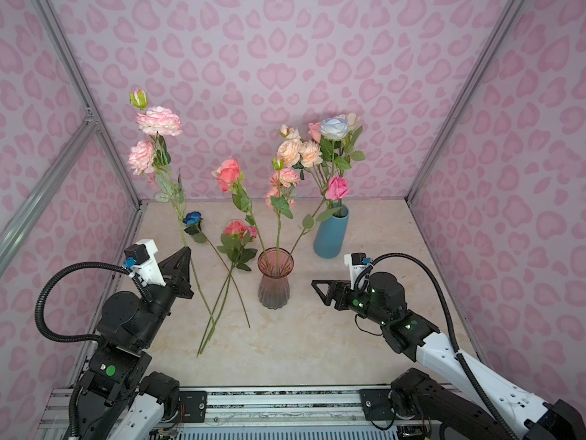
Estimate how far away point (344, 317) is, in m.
0.905
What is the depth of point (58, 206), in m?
0.822
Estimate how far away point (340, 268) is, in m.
1.020
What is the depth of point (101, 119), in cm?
96.5
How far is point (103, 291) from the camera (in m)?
1.022
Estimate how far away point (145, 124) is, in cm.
49.3
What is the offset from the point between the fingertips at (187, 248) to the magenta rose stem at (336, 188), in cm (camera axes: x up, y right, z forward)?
13.4, 33.2, 1.8
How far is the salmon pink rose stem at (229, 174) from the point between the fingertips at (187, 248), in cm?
20.5
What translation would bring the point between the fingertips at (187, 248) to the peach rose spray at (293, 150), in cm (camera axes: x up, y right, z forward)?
24.1, 24.5, 10.3
